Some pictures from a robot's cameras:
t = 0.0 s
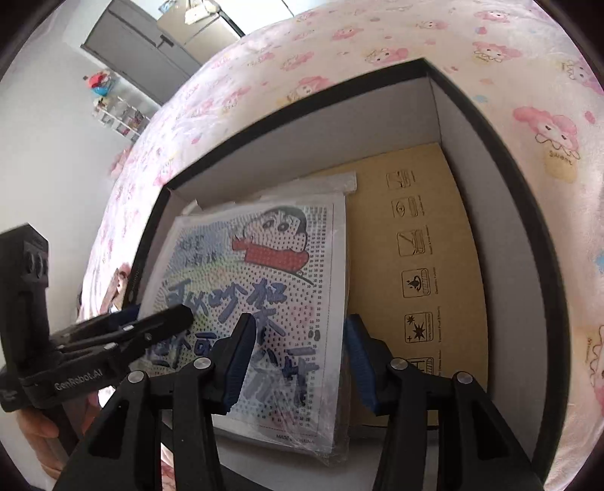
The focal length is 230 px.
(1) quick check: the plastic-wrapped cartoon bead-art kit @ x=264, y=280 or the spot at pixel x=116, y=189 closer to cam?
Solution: The plastic-wrapped cartoon bead-art kit @ x=264, y=280 is nearer.
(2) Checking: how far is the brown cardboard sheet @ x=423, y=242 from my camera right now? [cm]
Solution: Somewhere near 14.4 centimetres.
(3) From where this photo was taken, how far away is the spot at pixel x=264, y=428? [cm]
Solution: 10.6 centimetres or so.
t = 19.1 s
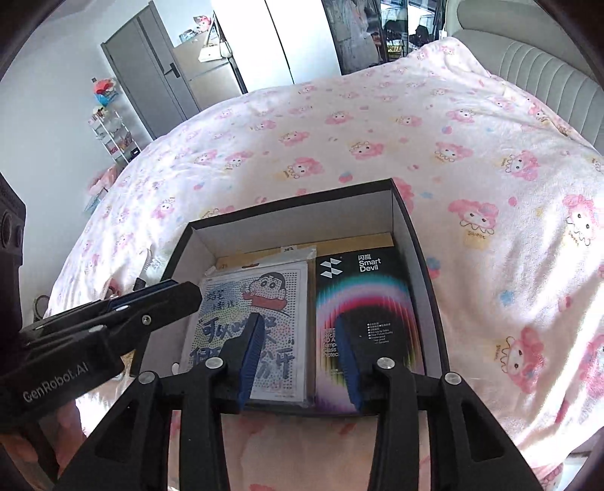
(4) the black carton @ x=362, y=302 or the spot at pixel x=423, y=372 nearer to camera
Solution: It's the spot at pixel x=423, y=372.
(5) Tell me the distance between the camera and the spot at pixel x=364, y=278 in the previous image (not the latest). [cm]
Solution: Estimated at 15.7 centimetres.
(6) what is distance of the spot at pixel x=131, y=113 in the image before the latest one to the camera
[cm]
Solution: Roughly 165.3 centimetres.
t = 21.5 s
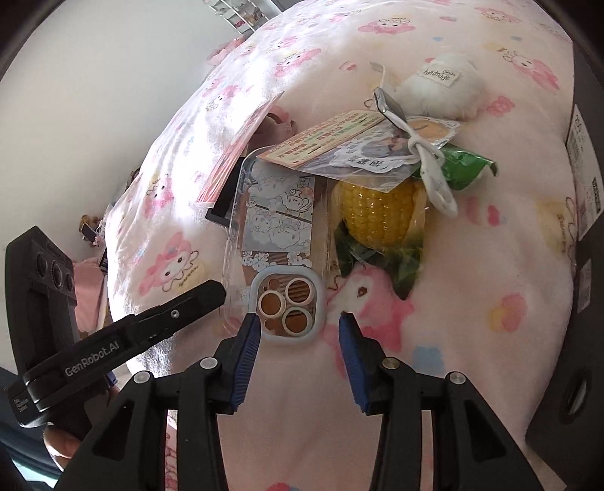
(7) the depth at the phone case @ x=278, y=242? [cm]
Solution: Close to 16.1 centimetres.
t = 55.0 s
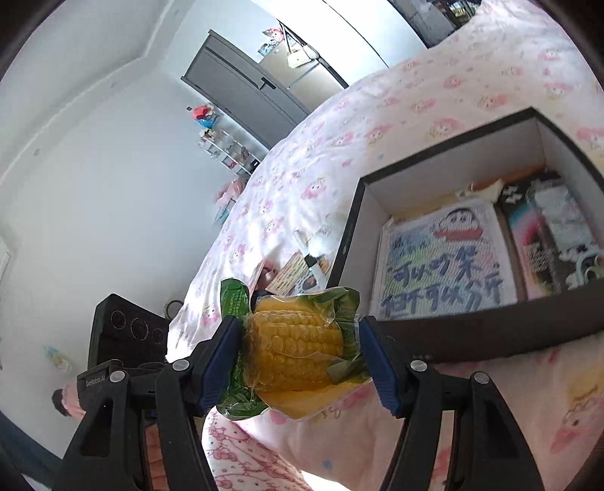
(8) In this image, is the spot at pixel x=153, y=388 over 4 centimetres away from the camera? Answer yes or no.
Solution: Yes
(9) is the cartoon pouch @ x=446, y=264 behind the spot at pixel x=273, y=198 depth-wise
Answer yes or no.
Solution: No
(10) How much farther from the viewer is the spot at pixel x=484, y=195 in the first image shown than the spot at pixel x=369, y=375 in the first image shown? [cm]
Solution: 2.1 centimetres more distance.
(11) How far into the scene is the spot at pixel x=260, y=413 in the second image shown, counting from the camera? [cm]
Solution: Approximately 22.5 centimetres.
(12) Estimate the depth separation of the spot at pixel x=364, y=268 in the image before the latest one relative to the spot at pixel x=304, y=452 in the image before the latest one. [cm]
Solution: 4.9 centimetres, approximately.
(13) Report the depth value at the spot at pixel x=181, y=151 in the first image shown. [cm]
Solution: The spot at pixel x=181, y=151 in the first image shown sits about 45.6 centimetres away.
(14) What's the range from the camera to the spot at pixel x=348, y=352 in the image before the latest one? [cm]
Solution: Roughly 9.6 centimetres from the viewpoint.
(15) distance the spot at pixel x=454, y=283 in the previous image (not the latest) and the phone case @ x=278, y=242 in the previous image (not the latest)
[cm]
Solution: Straight line: 11.7 centimetres.
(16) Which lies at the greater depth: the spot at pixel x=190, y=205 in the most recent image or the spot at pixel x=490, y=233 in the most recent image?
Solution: My answer is the spot at pixel x=190, y=205 in the most recent image.
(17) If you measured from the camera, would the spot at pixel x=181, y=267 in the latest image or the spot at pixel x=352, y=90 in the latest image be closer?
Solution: The spot at pixel x=352, y=90 in the latest image is closest.
